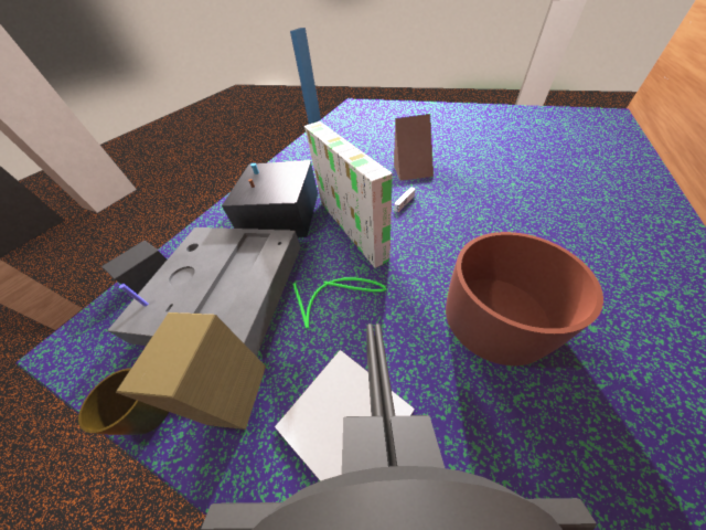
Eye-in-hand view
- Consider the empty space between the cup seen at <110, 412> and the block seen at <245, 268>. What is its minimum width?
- 34 millimetres
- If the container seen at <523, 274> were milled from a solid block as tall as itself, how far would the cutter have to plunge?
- 65 millimetres
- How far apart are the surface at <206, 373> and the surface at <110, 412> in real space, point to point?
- 131 millimetres
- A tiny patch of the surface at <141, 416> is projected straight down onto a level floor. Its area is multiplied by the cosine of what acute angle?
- 85°
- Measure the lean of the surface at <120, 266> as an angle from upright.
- 89°
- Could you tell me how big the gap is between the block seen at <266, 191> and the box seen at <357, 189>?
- 10 millimetres
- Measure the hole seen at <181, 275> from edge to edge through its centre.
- 30 millimetres
